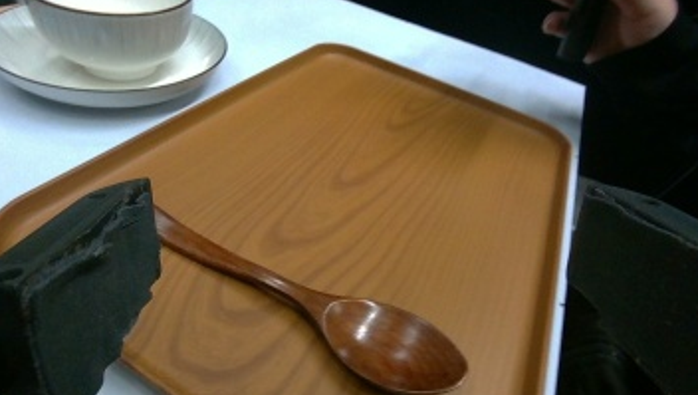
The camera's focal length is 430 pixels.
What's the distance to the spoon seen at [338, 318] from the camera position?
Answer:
20.3 centimetres
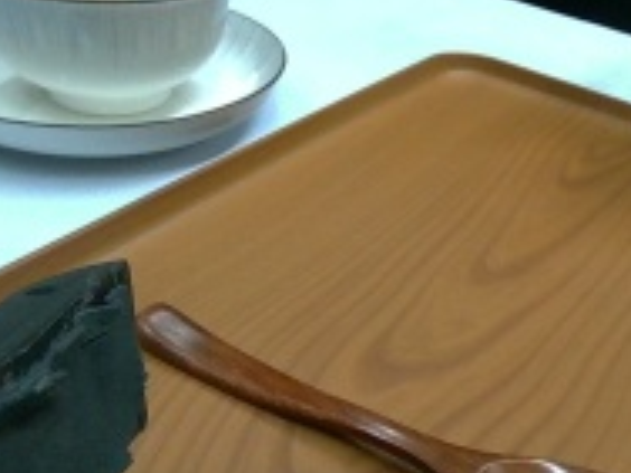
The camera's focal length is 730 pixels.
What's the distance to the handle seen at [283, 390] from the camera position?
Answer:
21.8 centimetres
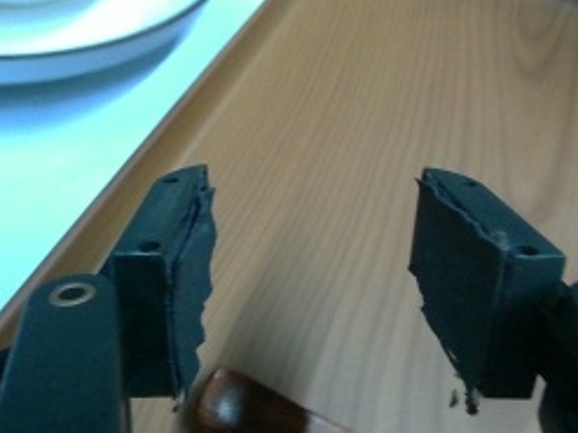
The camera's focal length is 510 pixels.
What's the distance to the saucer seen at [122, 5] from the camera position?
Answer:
19.0 centimetres
